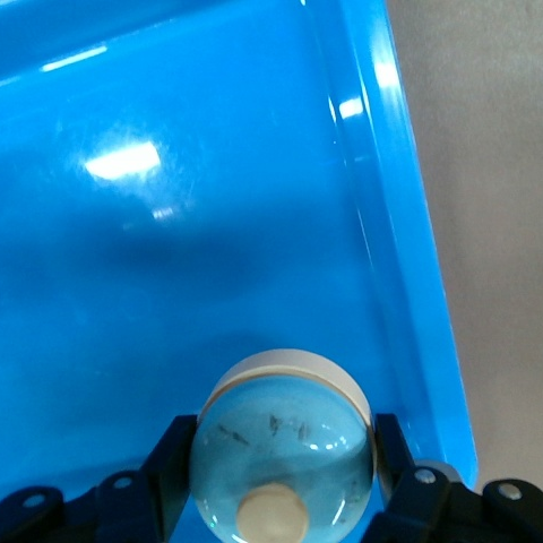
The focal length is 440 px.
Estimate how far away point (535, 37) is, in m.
0.170
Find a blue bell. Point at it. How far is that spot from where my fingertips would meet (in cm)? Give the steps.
Where the fingertips would meet: at (284, 432), depth ≈ 16.4 cm
Blue bell: at (283, 447), depth ≈ 12.3 cm
Ahead = object depth - fingertip depth = 12.3 - 16.4 = -4.1 cm
Right of the fingertips ≈ 0.2 cm
Down from the fingertips ≈ -1.1 cm
Straight-line distance = √(ahead² + right² + down²) = √((-4.1)² + 0.2² + (-1.1)²) = 4.2 cm
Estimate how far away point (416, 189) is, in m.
0.156
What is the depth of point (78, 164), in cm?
19.3
